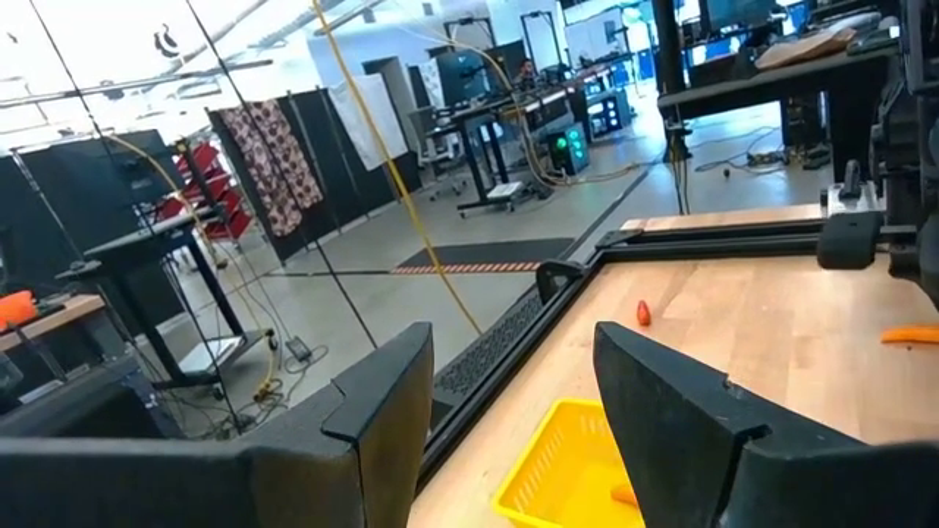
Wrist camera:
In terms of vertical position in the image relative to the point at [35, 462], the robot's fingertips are further up.
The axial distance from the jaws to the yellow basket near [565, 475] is 18.5 cm.
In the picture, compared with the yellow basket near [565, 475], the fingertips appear higher.
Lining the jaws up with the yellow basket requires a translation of 5.8 cm to the right and 21.2 cm down.
